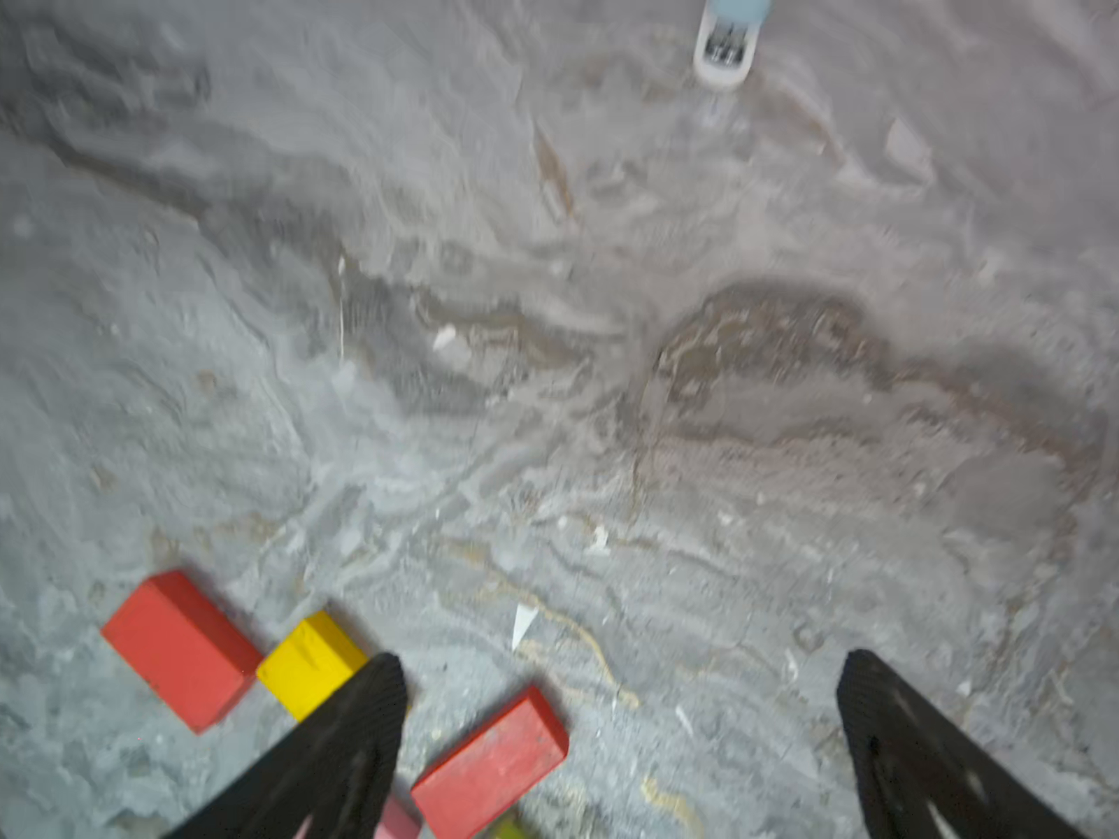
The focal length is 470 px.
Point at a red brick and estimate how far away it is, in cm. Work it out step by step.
Pixel: (170, 633)
Edge pixels: (131, 594), (236, 702)
Apparent span = sqrt((236 - 131)^2 + (702 - 594)^2) = 151 px
Actual span ≈ 6.3 cm
Distance = focal length * actual span / apparent span = 470 * 6.3 / 151 = 19.6 cm
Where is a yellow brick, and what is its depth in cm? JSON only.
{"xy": [314, 659], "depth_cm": 20.0}
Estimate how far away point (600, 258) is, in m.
0.236
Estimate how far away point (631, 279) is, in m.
0.236
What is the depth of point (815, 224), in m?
0.241
